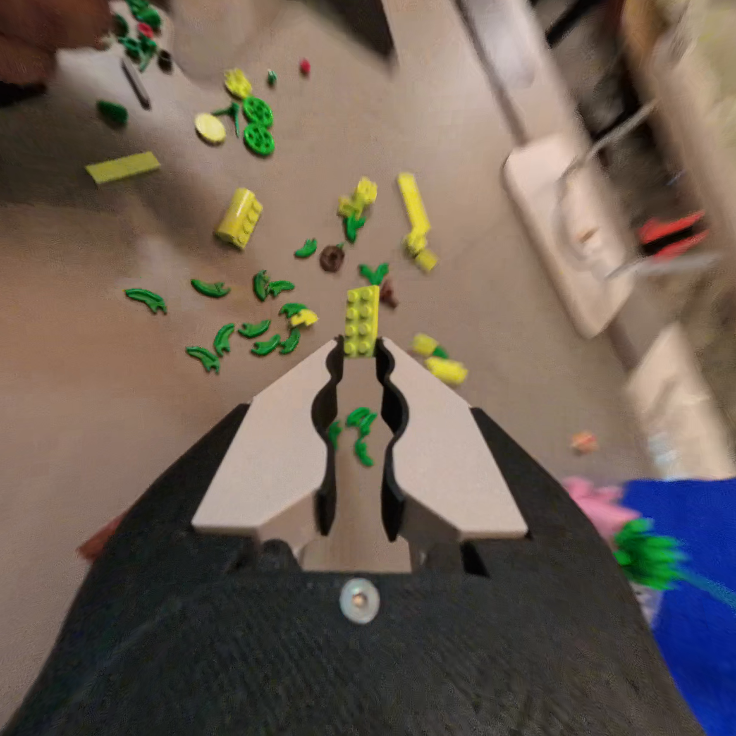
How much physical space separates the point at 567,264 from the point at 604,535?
0.28 metres

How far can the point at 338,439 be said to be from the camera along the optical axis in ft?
0.67

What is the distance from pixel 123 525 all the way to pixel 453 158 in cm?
36.1

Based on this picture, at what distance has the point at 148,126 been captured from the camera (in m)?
0.18

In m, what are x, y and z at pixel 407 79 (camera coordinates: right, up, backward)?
(0.034, 0.255, -0.297)

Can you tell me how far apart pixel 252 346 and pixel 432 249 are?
0.567 feet

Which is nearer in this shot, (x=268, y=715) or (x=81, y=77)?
(x=268, y=715)

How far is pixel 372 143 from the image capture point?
262 mm

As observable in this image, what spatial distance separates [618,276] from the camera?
446 mm

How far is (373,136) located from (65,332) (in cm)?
24.7

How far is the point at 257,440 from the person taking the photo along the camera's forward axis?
0.269 ft

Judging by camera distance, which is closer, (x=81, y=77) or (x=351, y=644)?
(x=351, y=644)

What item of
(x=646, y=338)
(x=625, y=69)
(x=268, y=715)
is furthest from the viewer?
(x=625, y=69)

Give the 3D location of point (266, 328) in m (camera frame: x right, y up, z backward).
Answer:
(-0.058, 0.023, -0.190)

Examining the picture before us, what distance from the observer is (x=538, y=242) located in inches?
14.43

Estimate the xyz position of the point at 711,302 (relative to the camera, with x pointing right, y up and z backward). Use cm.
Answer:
(301.2, 56.9, -299.6)

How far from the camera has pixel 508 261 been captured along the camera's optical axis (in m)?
0.33

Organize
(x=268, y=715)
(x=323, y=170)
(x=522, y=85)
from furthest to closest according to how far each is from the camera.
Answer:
(x=522, y=85) > (x=323, y=170) > (x=268, y=715)

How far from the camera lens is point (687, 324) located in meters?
2.55

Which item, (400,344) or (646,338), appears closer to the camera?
(400,344)

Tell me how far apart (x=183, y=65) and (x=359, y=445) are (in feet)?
0.62

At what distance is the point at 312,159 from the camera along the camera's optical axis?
0.23 m

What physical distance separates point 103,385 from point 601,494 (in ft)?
1.11
